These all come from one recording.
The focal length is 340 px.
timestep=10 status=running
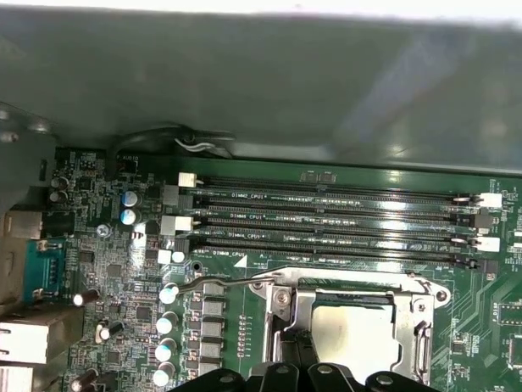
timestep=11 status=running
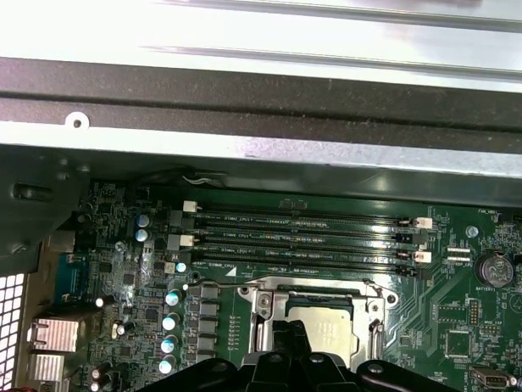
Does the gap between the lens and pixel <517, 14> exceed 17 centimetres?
Yes.
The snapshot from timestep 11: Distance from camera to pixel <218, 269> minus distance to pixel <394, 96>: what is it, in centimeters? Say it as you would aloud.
Fourteen centimetres.
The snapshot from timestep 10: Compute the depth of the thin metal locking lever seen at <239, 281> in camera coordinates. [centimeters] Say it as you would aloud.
Seventeen centimetres.
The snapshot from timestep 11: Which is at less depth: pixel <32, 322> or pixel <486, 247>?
Pixel <32, 322>.
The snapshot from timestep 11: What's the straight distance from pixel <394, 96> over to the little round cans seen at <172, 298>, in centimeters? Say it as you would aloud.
Eighteen centimetres.
